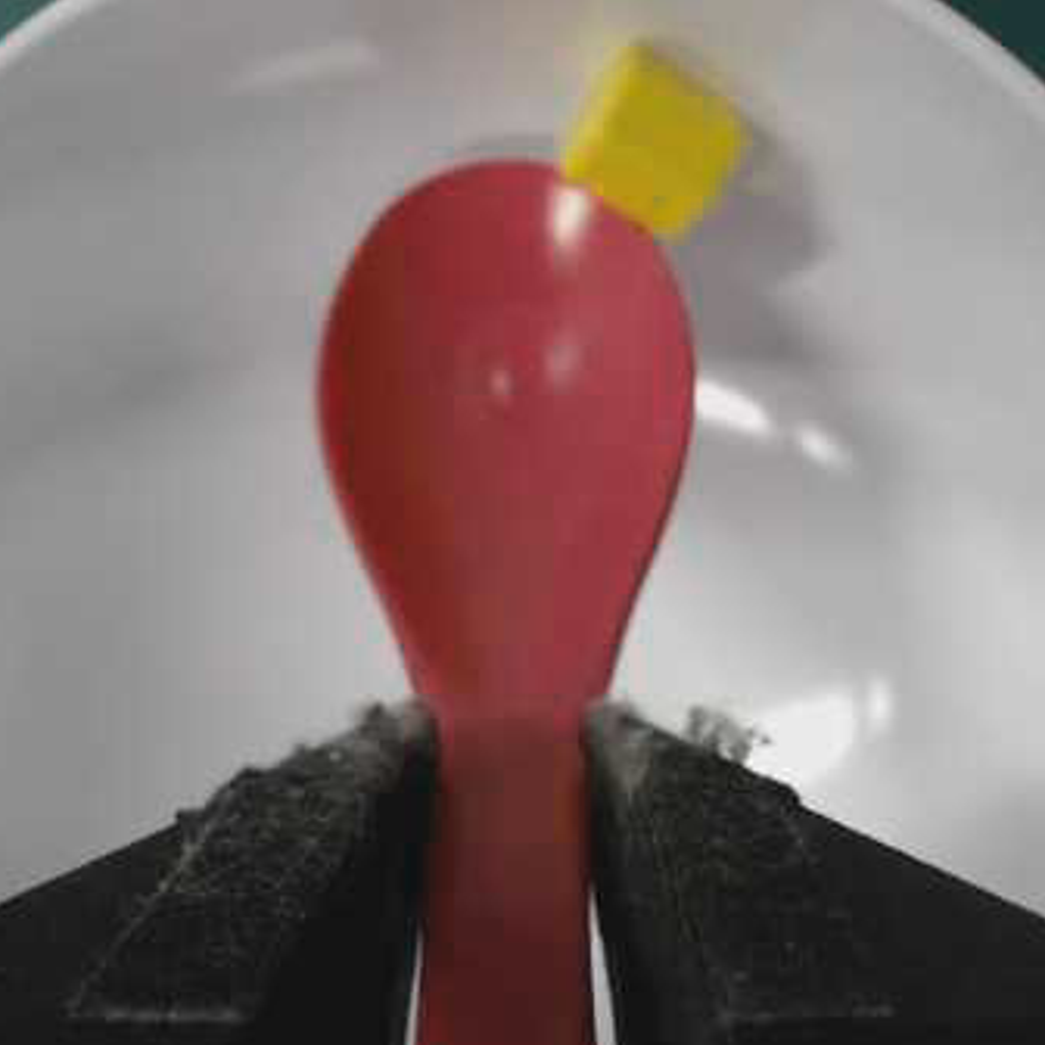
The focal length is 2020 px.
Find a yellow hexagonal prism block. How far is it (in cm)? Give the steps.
Pixel: (657, 138)
Opposite edges: (589, 99), (724, 188)
Apparent size = √((724 - 589)² + (188 - 99)²) = 162 px
Actual size ≈ 1.6 cm
Distance = focal length · actual size / apparent size = 2020 · 1.6 / 162 = 20.0 cm
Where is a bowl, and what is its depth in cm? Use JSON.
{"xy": [1021, 614], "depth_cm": 21.8}
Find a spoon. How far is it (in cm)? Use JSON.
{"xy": [499, 489], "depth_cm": 16.6}
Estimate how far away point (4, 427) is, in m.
0.221
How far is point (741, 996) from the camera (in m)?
0.090
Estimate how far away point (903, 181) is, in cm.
20.5
